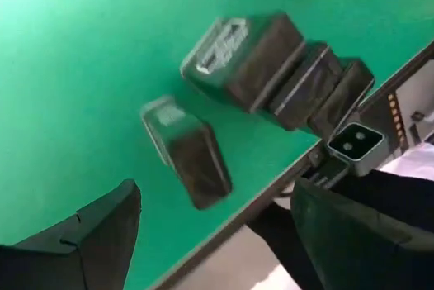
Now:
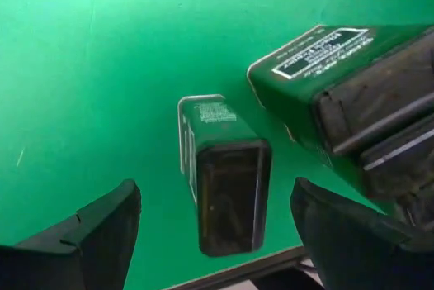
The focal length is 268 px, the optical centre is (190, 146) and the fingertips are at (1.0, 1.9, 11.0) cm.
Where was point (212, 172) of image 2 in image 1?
[181, 158]
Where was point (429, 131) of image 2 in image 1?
[302, 77]
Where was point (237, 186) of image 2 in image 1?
[199, 158]
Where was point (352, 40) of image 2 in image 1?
[238, 32]
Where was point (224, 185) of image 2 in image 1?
[191, 162]
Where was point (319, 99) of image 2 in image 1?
[226, 85]
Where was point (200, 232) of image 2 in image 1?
[191, 197]
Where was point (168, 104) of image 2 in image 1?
[133, 115]
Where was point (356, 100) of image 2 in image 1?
[248, 76]
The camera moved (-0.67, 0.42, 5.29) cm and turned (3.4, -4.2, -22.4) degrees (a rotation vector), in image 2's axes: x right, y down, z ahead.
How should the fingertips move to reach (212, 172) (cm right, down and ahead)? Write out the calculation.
Same point in image 1: (181, 158)
Lens distortion: small
Corrected for the turn = (181, 158) rotated by (-3.4, 4.2, 22.4) degrees = (193, 173)
Disparity in x = 193 - 212 = -19 px
Pixels from centre = 193 - 190 = 3 px
Depth = (focal length * move right - pixels from centre * move ahead) / disparity = (268 * (-0.67) - 3 * 5.29) / (-19) = (-179.56 - 15.87) / (-19) = -195.43 / (-19) = 10.3 cm
Right of the camera = (x - centre x) * depth / focal length = (212 - 190) * 10.3 / 268 = 0.8 cm
Down from the camera = (y - centre y) * depth / focal length = (172 - 146) * 10.3 / 268 = 1.0 cm
Offset = (right, down, depth) - fingertips = (0.8, 1.0, 10.3) - (1.0, 1.9, 11.0) = (-0.2, -0.9, -0.7) cm
Between the fingers? maybe
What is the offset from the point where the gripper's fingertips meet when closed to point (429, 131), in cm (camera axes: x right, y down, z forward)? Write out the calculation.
Same point in image 1: (302, 77)
Lens distortion: small
Corrected for the turn = (302, 77) rotated by (-3.4, 4.2, 22.4) degrees = (340, 144)
Disparity in x = 340 - 429 = -89 px
Pixels from centre = 340 - 190 = 150 px
Depth = (focal length * move right - pixels from centre * move ahead) / disparity = (268 * (-0.67) - 150 * 5.29) / (-89) = (-179.56 - 793.5) / (-89) = -973.06 / (-89) = 10.9 cm
Right of the camera ≈ 9.9 cm
Down from the camera ≈ -0.6 cm
Offset = (right, down, depth) - fingertips = (9.9, -0.6, 10.9) - (1.0, 1.9, 11.0) = (8.9, -2.5, -0.1) cm
Between the fingers? no
